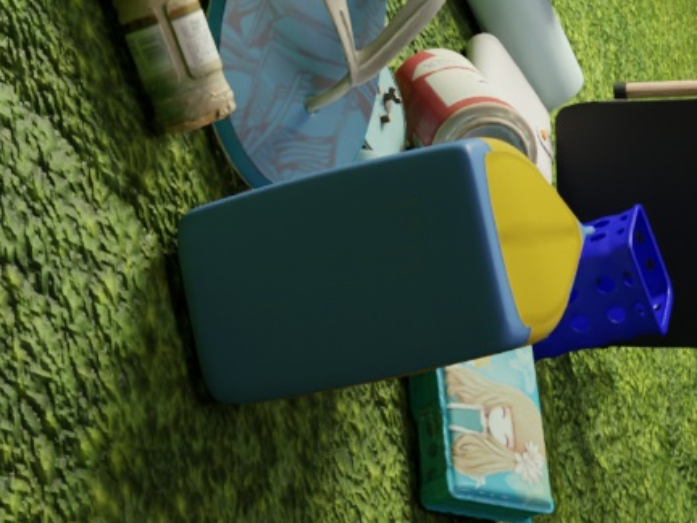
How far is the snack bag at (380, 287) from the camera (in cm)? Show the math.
Edges: (188, 313), (580, 223)
Actual span ≈ 20.5 cm
Span in the image = √((580 − 188)² + (313 − 223)²) = 402 px
Focal length ≈ 1480 px
Depth = focal length × actual span ÷ span in the image = 1480 × 20.5 ÷ 402 = 75.5 cm
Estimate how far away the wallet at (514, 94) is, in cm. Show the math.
Edges: (472, 37), (555, 171)
Actual span ≈ 13.1 cm
Span in the image = √((555 − 472)² + (171 − 37)²) = 158 px
Depth = focal length × actual span ÷ span in the image = 1480 × 13.1 ÷ 158 = 122.7 cm
